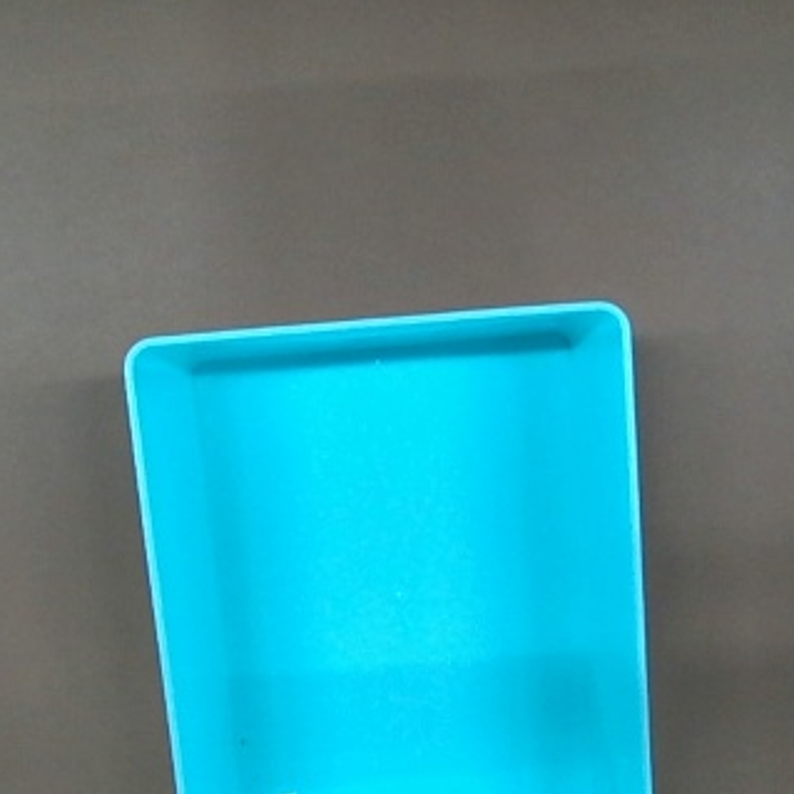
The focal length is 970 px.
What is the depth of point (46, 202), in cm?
54.0
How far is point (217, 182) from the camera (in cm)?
54.0
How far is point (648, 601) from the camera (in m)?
0.57
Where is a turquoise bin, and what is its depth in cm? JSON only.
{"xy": [389, 623], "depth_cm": 57.4}
